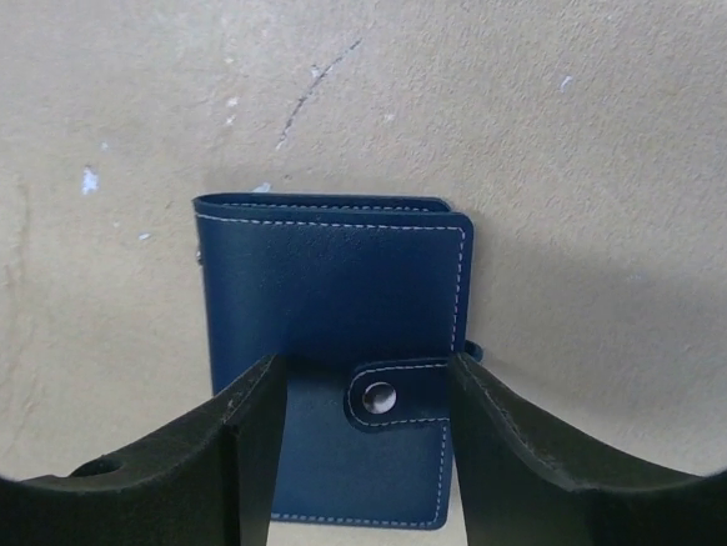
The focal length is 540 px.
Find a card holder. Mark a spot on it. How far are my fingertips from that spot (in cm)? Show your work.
Where the fingertips would meet: at (365, 364), depth ≈ 15.0 cm
Card holder: at (336, 271), depth ≈ 14.5 cm
Forward = object depth − fingertip depth = 14.5 − 15.0 = -0.5 cm
Right of the fingertips ≈ -0.8 cm
Down from the fingertips ≈ -2.5 cm
Total distance = √(forward² + right² + down²) = √((-0.5)² + (-0.8)² + (-2.5)²) = 2.7 cm
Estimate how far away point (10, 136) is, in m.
0.163
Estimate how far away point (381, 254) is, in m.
0.142
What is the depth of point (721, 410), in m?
0.158
